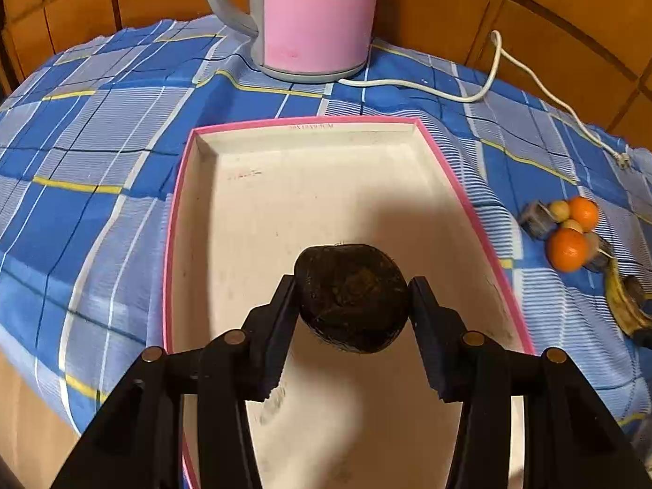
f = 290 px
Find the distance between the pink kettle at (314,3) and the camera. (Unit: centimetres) Its depth is about 22.2 cm.
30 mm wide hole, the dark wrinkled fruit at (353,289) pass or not Nope.
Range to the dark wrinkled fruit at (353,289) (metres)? About 0.107 m.
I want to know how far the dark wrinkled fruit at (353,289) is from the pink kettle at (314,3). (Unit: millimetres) About 255 mm.
